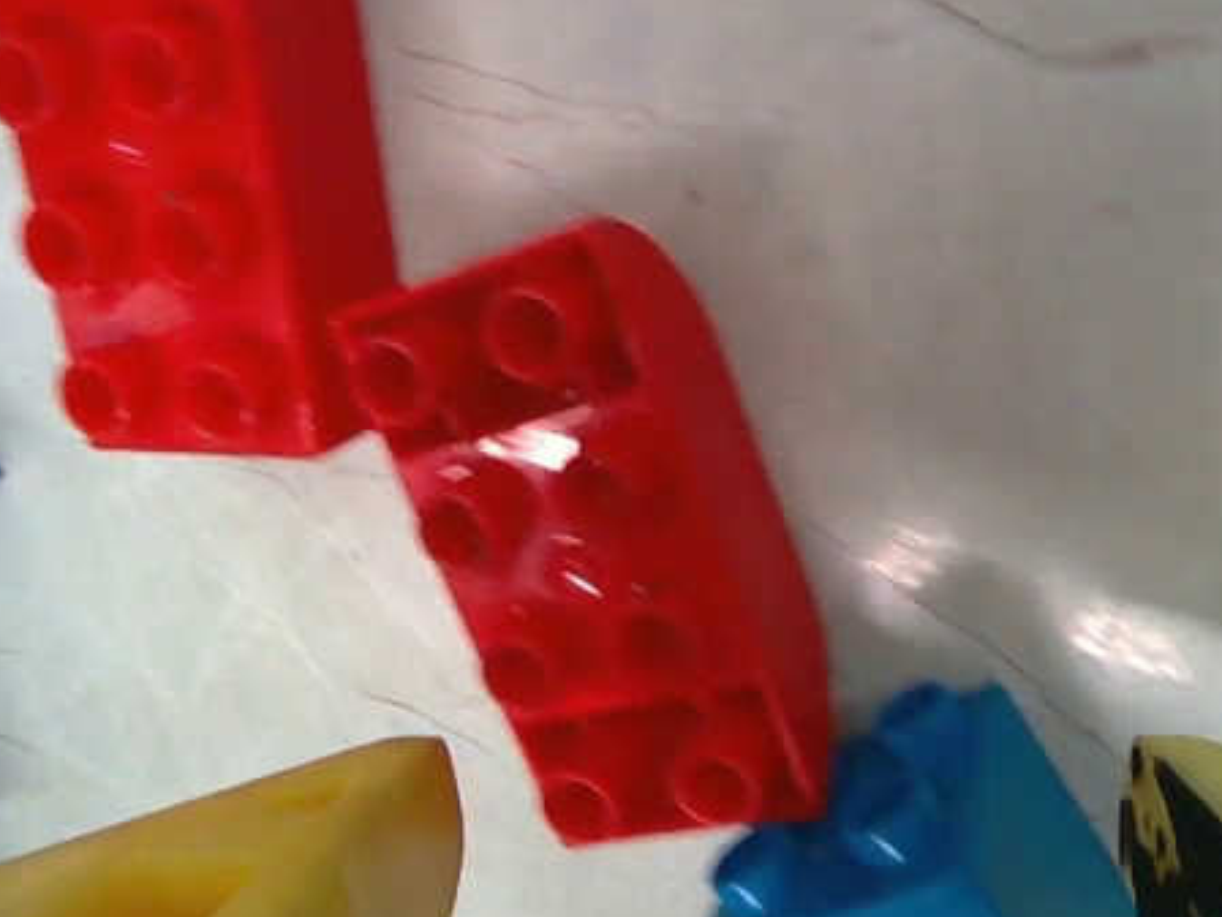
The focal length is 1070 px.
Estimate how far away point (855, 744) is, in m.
0.119
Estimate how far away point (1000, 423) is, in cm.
11.1
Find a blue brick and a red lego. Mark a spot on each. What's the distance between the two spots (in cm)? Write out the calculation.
Blue brick: at (951, 904), depth ~ 9.2 cm
Red lego: at (175, 66), depth ~ 9.8 cm
Gap in the image plane ~ 10.3 cm
Depth gap = 9.8 - 9.2 = 0.6 cm
Total distance = sqrt(gap in the image plane**2 + depth gap**2) = sqrt(10.3**2 + 0.6**2) = 10.3 cm
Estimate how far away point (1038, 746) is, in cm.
11.9
